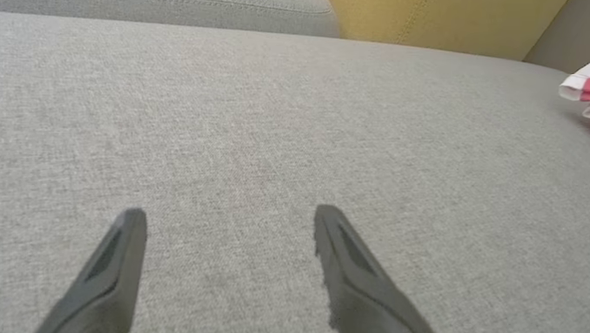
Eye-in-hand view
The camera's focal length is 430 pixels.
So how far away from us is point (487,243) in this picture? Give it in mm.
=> 201 mm
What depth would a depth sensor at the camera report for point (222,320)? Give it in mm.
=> 126 mm
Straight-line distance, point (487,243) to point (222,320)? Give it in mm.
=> 131 mm
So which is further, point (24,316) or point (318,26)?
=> point (318,26)
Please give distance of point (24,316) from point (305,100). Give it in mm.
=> 185 mm
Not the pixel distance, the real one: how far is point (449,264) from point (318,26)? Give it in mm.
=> 466 mm
